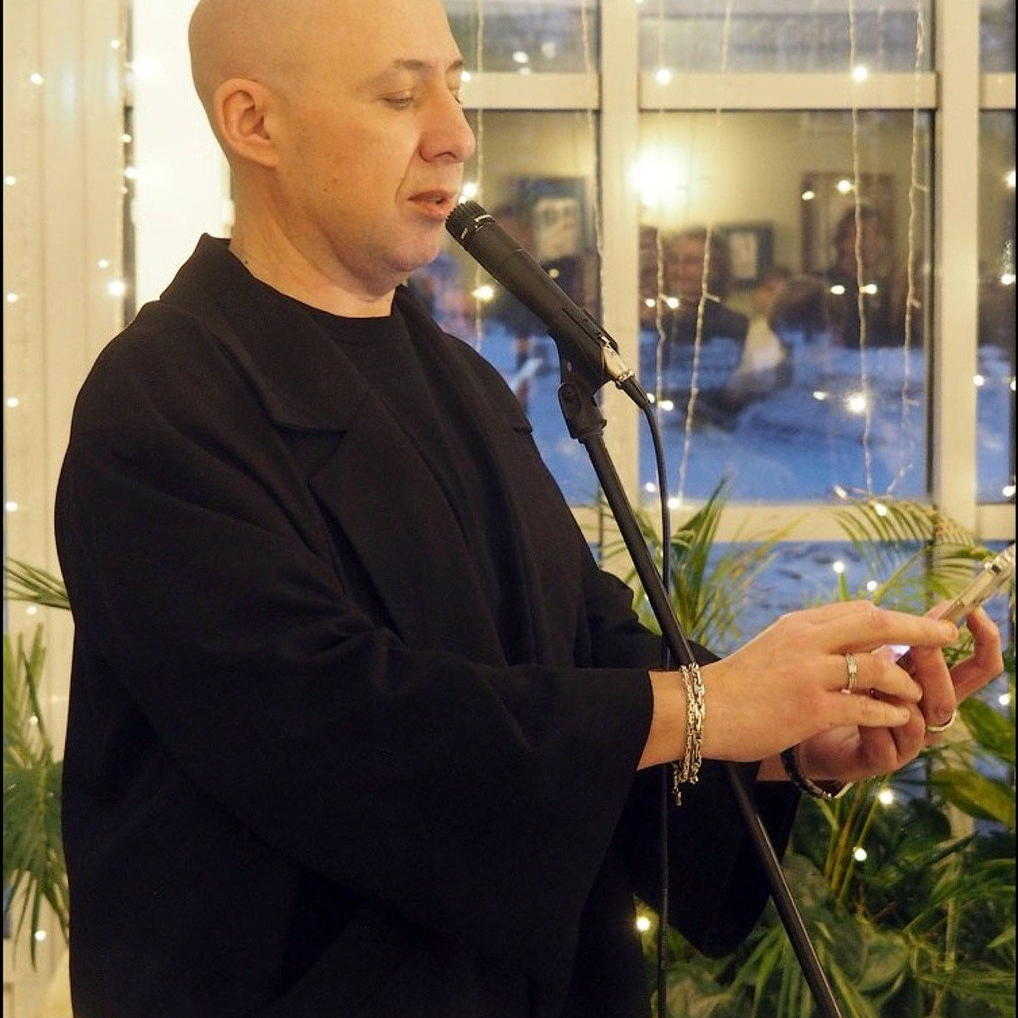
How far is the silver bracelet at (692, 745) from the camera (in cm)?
150.0
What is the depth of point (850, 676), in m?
1.457
